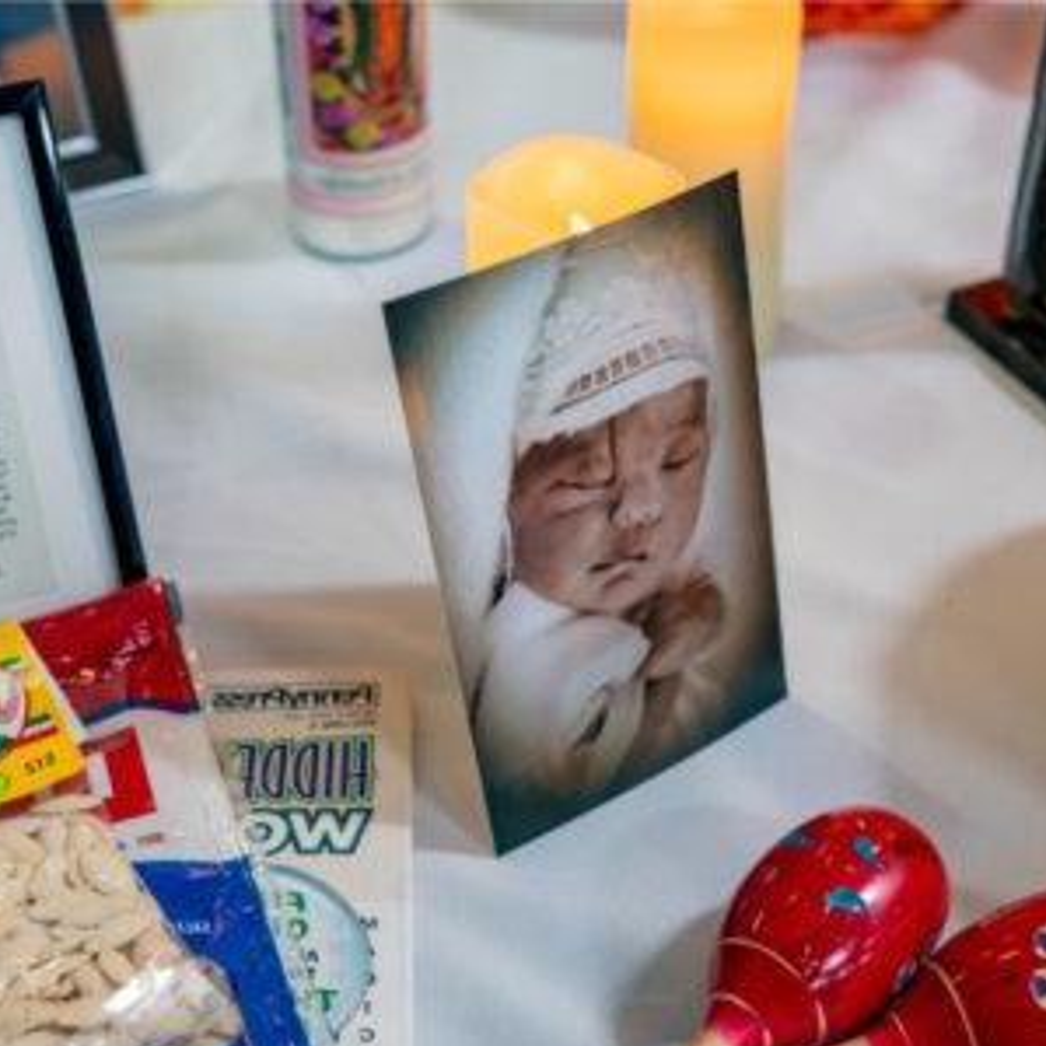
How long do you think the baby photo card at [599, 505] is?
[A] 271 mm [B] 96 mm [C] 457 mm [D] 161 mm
D
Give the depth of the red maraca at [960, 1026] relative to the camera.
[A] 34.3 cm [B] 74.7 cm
B
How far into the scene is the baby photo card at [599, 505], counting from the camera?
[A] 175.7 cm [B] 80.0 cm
B
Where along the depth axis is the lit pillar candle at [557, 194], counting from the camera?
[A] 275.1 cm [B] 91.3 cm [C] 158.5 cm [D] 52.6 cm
B
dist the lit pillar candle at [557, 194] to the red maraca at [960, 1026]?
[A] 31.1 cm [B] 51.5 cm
A
